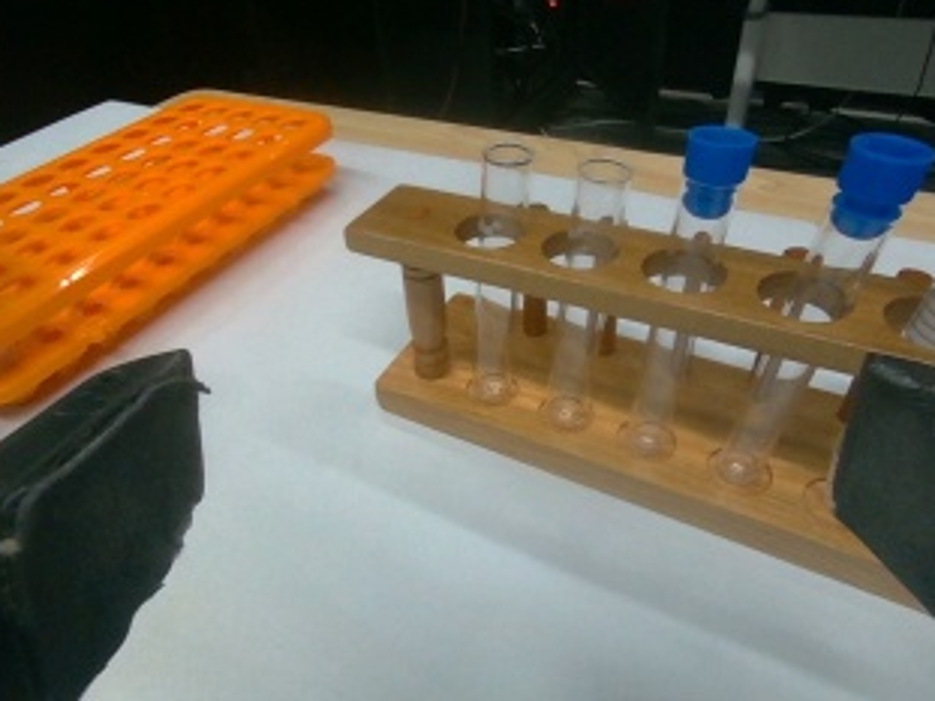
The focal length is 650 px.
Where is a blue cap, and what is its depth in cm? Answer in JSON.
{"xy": [720, 145], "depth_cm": 15.4}
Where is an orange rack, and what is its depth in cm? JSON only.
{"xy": [94, 236], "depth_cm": 30.7}
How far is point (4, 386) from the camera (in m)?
0.27
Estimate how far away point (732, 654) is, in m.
0.18
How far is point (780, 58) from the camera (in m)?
1.47
